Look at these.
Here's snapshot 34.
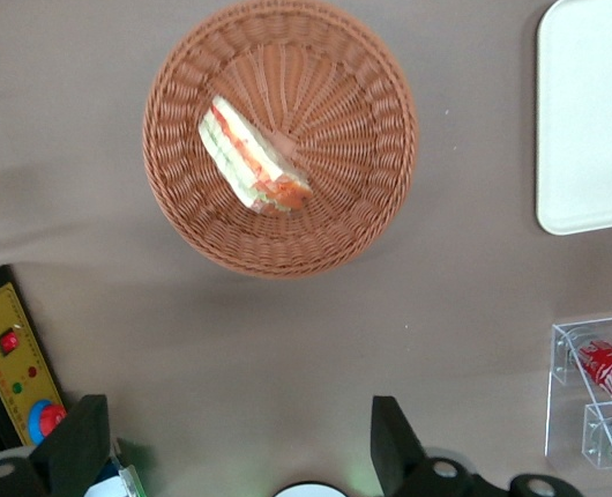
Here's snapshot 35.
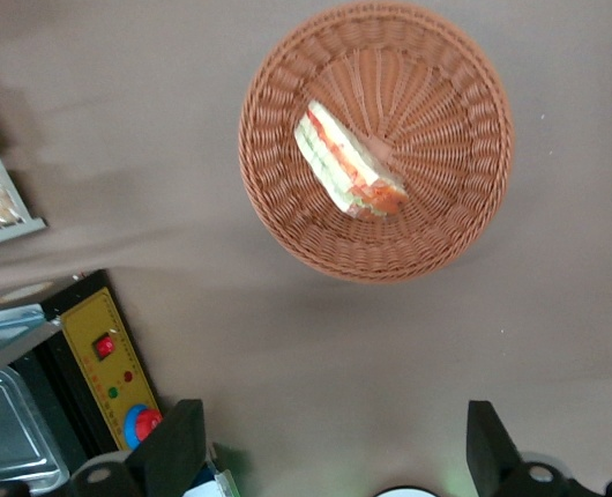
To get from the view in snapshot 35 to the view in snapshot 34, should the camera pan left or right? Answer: Right
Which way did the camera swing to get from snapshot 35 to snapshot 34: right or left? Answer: Right
